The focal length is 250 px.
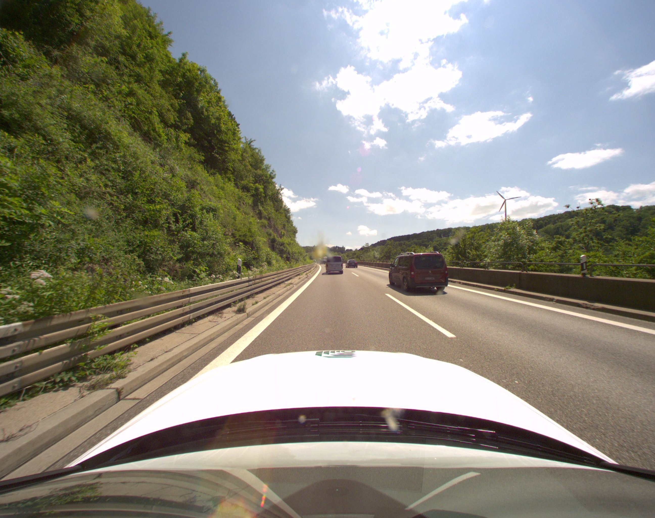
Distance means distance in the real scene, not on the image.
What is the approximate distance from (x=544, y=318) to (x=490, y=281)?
675 cm

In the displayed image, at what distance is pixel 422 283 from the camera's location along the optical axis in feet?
33.7

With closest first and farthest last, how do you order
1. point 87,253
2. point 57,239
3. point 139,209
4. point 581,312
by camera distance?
point 57,239 → point 87,253 → point 581,312 → point 139,209

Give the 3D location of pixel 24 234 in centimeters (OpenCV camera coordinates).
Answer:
(-495, -37, 394)

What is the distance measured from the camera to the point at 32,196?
4.39 metres

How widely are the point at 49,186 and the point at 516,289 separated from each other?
14.5m

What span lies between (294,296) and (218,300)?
4194mm

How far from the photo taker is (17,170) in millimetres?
4107

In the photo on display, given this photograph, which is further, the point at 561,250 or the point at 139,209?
the point at 561,250

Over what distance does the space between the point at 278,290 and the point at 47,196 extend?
7.95 meters

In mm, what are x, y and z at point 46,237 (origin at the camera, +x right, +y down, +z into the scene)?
(-5341, -364, 4582)

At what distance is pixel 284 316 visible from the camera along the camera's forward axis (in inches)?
268

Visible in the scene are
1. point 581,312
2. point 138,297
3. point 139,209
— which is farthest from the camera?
point 139,209

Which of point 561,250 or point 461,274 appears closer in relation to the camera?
point 461,274

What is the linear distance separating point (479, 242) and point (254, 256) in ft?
68.7

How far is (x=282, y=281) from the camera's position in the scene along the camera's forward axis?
14.9 m

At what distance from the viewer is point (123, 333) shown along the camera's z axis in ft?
11.8

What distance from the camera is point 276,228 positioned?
1583 inches

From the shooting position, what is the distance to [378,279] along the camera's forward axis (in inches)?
720

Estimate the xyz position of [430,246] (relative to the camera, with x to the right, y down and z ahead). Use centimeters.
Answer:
(1512, -169, 3747)

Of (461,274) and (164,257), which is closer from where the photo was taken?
(164,257)

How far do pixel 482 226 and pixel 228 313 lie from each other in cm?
2766

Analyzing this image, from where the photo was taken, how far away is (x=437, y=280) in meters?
10.2
